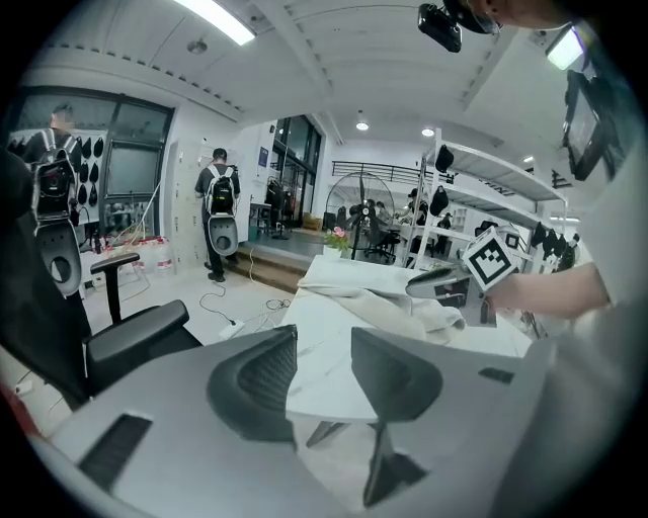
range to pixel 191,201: 1.7 metres
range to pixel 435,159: 1.1 metres
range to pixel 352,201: 1.5 metres
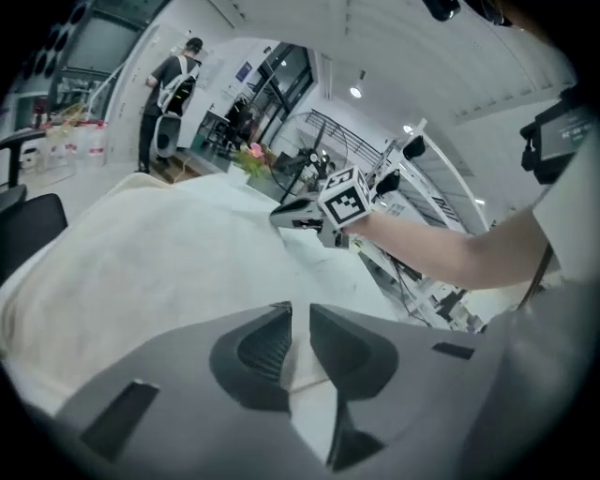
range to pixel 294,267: 0.3 metres
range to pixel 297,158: 1.2 metres
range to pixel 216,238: 0.2 metres
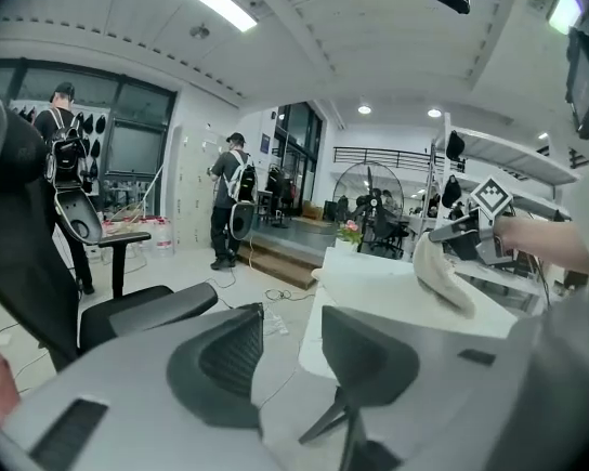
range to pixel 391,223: 1.5 metres
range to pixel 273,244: 2.6 metres
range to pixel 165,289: 0.7 metres
